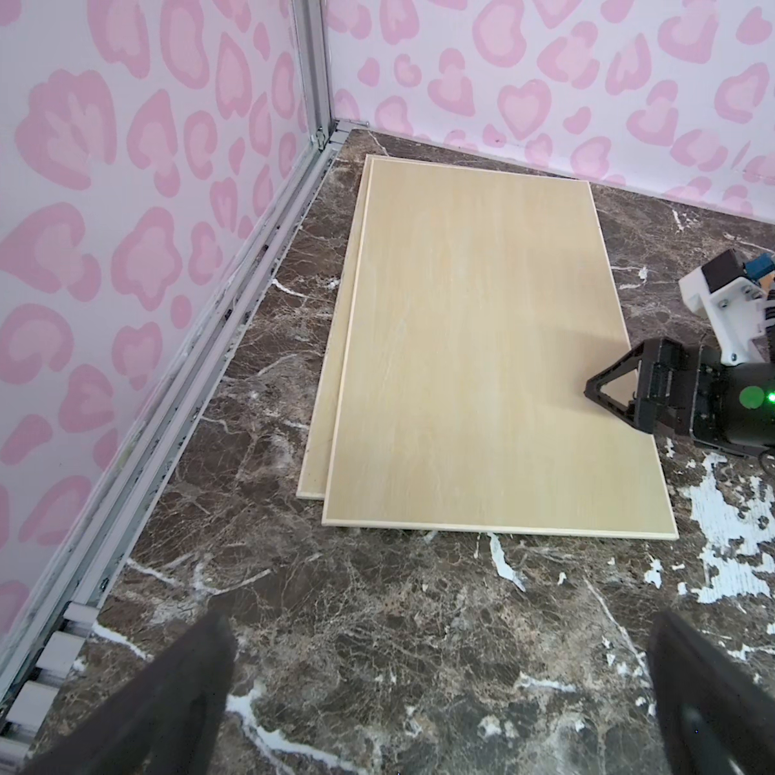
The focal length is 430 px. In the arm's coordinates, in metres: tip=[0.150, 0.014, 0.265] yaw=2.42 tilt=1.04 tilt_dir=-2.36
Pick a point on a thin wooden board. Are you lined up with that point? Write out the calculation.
Thin wooden board: at (312, 480)
Spot straight below the gripper: (396, 665)
Gap right in the picture: about -0.078 m
Gap up in the picture: about 0.126 m
Picture right, in the arm's axes = (cos(yaw), sin(yaw)) = (cos(2.42), sin(2.42)) = (-0.751, 0.661)
Picture up, in the arm's axes = (-sin(yaw), cos(yaw)) = (-0.661, -0.751)
Move = gap right * picture right + gap up * picture up = -0.078 * (-0.751, 0.661) + 0.126 * (-0.661, -0.751) = (-0.025, -0.146) m
New position = tip + move = (0.150, 0.014) + (-0.025, -0.146) = (0.125, -0.132) m
Distance to move = sqrt((-0.025)^2 + (-0.146)^2) = 0.148 m
Lined up (within 0.02 m)? 0.148 >= 0.02, so no
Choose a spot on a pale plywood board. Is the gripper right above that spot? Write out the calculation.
Pale plywood board: at (472, 440)
Spot straight below the gripper: (396, 665)
Gap right in the picture: about 0.060 m
Gap up in the picture: about 0.166 m
Picture right, in the arm's axes = (cos(yaw), sin(yaw)) = (cos(2.42), sin(2.42)) = (-0.751, 0.661)
Picture up, in the arm's axes = (-sin(yaw), cos(yaw)) = (-0.661, -0.751)
Move = gap right * picture right + gap up * picture up = 0.060 * (-0.751, 0.661) + 0.166 * (-0.661, -0.751) = (-0.155, -0.085) m
New position = tip + move = (0.150, 0.014) + (-0.155, -0.085) = (-0.005, -0.071) m
Distance to move = sqrt((-0.155)^2 + (-0.085)^2) = 0.177 m
Lined up (within 0.02 m)? 0.177 >= 0.02, so no
